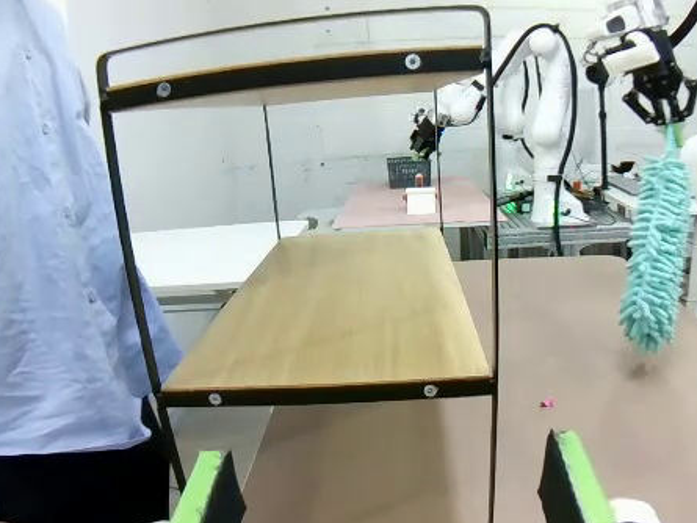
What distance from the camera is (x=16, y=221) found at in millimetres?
429

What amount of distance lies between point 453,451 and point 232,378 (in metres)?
0.26

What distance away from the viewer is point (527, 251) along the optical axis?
81.97 inches

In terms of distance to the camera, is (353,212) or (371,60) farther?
(353,212)

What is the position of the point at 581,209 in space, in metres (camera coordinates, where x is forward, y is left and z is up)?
(1.968, -0.859, 0.198)

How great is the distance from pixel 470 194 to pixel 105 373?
1.91 meters

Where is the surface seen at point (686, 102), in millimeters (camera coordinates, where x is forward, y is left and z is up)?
(716, -500, 240)

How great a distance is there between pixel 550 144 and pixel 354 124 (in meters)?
1.83

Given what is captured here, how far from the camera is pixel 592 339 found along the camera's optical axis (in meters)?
0.71

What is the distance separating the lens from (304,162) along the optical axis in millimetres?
3611

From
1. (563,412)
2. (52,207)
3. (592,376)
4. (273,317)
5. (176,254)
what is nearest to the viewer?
(273,317)

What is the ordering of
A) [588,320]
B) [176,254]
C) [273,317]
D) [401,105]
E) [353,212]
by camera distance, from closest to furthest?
[273,317] → [588,320] → [176,254] → [353,212] → [401,105]

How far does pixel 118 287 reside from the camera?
23.67 inches

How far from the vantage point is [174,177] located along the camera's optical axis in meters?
2.70

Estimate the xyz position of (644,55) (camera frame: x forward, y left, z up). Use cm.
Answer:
(63.8, -38.4, 27.1)

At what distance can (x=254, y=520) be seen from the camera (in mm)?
433

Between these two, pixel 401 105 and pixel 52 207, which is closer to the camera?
pixel 52 207

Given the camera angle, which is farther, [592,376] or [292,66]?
[592,376]

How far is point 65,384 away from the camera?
1.511ft

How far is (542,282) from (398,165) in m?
1.76

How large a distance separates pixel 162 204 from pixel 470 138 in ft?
6.26

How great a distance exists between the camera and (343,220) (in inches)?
81.33

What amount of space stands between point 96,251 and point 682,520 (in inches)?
24.27
